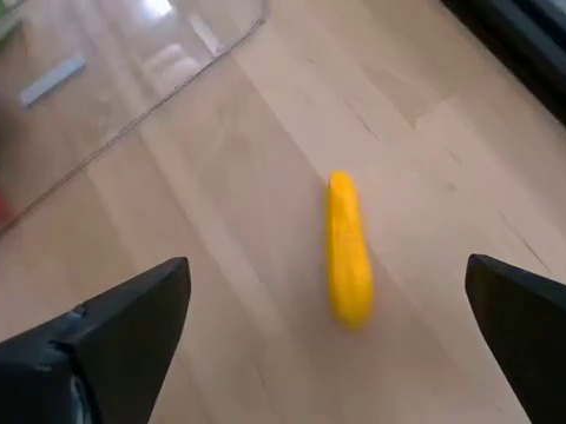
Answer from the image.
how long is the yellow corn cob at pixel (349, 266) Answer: Best guess, 0.066 metres.
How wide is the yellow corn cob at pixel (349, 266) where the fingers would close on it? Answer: 0.015 metres
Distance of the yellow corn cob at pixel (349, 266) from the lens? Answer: About 0.151 metres.
